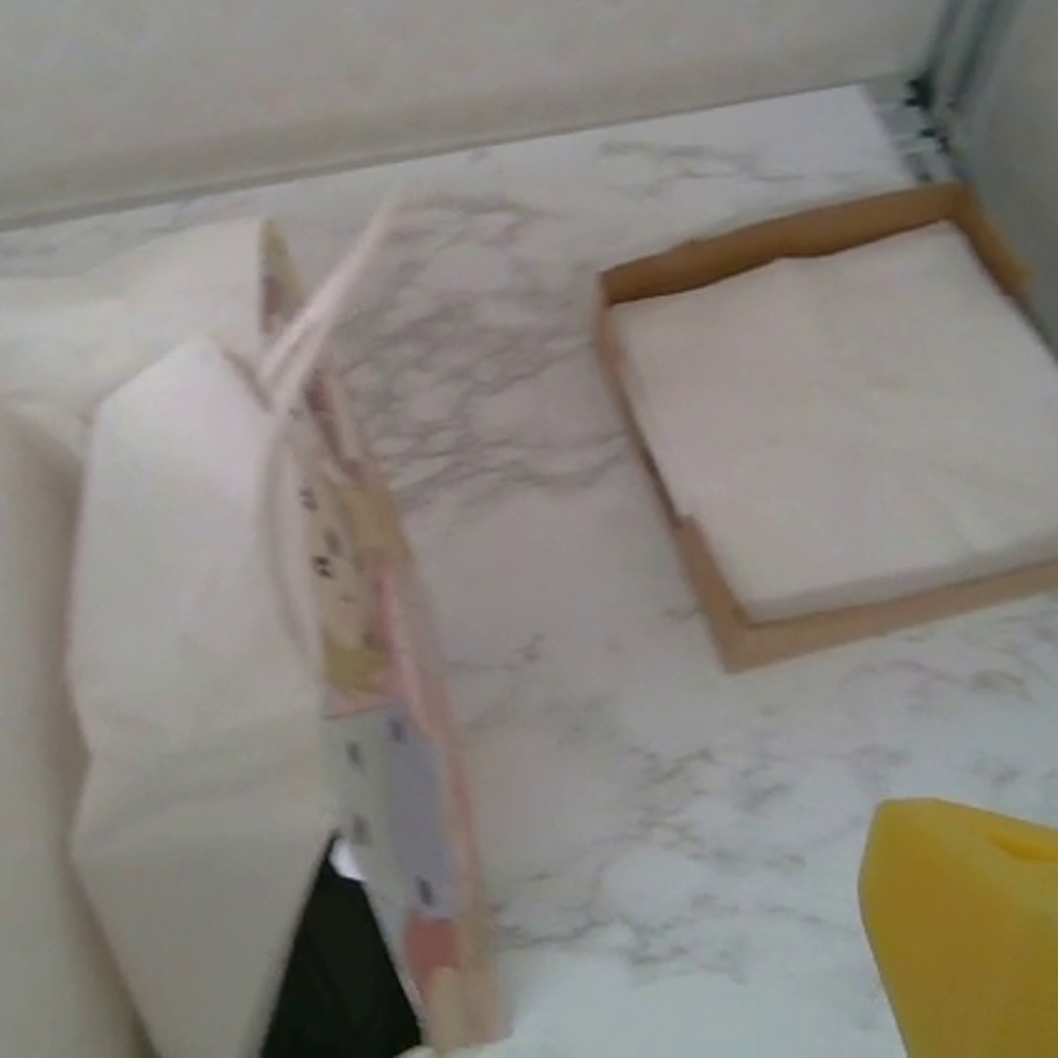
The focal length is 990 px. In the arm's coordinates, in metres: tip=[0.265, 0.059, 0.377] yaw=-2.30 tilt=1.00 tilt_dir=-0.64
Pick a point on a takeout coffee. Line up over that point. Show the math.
Takeout coffee: pixel (332, 963)
Spot straight below the gripper: (543, 1033)
Gap right in the image ≈ -0.057 m
Gap up in the image ≈ 0.011 m
Image right, in the arm's axes = (cos(yaw), sin(yaw)) = (cos(-2.30), sin(-2.30)) = (-0.666, -0.746)
Image up, in the arm's axes = (-sin(yaw), cos(yaw)) = (0.746, -0.666)
Move = gap right × image right + gap up × image up = -0.057 × (-0.666, -0.746) + 0.011 × (0.746, -0.666) = (0.046, 0.035) m
Target = tip + move = (0.265, 0.059) + (0.046, 0.035) = (0.311, 0.094) m
Distance to move = √(0.046² + 0.035²) = 0.058 m
Lined up before moving (within 0.02 m)? 0.058 ≥ 0.02, so no
